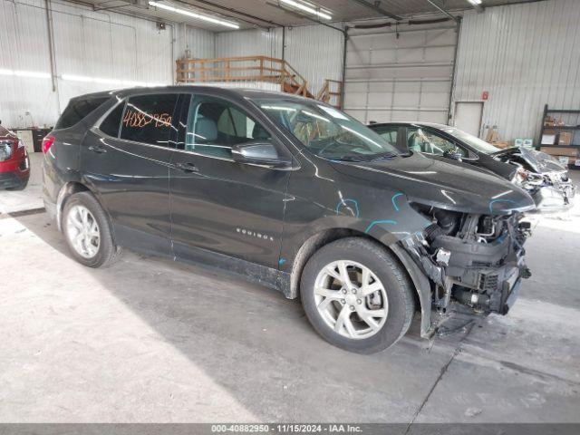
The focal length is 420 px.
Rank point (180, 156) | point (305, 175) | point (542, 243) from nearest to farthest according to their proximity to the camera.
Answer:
1. point (305, 175)
2. point (180, 156)
3. point (542, 243)

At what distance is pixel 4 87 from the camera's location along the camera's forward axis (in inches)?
580

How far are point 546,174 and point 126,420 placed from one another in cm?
694

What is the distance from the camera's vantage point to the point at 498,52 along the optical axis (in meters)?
15.3

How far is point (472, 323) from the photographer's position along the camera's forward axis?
10.3 ft

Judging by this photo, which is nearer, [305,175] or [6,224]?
[305,175]

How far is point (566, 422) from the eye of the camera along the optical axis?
2.13 meters

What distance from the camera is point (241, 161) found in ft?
9.23

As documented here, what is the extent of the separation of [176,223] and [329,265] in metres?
1.31

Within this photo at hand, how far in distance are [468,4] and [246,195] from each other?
15801 mm

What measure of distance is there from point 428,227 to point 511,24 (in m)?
15.9

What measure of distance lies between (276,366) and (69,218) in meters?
2.60

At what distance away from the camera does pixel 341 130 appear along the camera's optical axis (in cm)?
331

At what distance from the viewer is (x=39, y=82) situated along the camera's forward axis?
15.7m

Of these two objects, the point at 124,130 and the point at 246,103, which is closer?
the point at 246,103

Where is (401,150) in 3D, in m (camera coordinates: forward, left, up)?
(3.46, -0.90, 0.54)

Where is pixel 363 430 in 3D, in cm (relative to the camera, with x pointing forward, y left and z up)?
(204, -35, -103)

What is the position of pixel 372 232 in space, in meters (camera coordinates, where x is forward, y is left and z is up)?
(2.48, -0.48, -0.09)

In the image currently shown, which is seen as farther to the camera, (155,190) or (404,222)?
(155,190)

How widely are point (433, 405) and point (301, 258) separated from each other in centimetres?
114

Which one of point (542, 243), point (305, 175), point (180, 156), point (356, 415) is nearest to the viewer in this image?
point (356, 415)

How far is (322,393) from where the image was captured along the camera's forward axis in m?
2.30

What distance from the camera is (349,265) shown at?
266 centimetres
